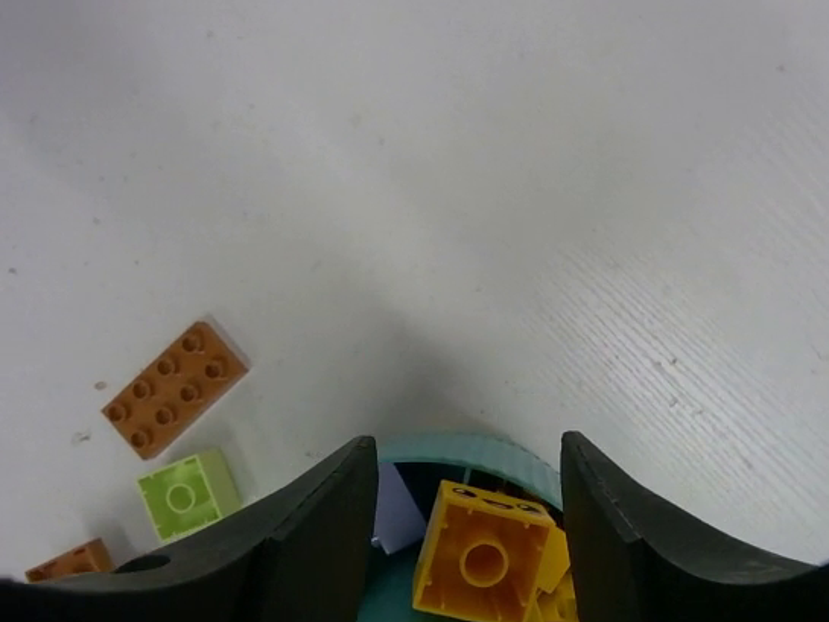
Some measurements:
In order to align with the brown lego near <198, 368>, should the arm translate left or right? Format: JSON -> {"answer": "left"}
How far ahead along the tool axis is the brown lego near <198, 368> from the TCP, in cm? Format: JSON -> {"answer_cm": 9.7}
